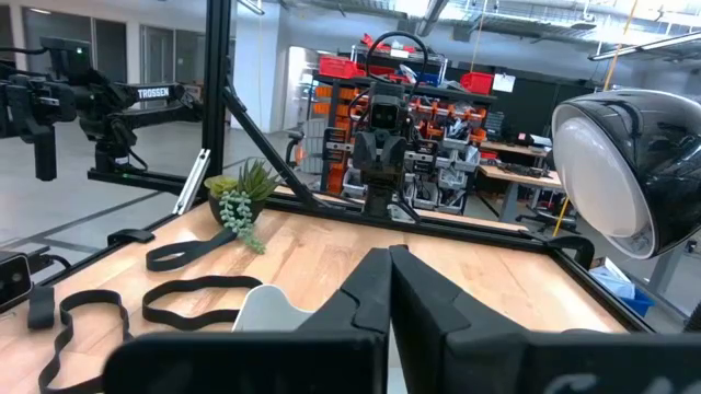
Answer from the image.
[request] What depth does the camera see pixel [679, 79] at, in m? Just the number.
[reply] 4.29
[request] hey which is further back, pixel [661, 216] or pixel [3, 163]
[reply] pixel [3, 163]
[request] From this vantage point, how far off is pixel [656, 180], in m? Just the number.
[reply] 0.22
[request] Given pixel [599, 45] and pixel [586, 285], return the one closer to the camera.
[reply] pixel [586, 285]
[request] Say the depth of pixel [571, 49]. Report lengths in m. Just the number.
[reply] 4.46
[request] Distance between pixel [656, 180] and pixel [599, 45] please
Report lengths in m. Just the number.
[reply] 5.32
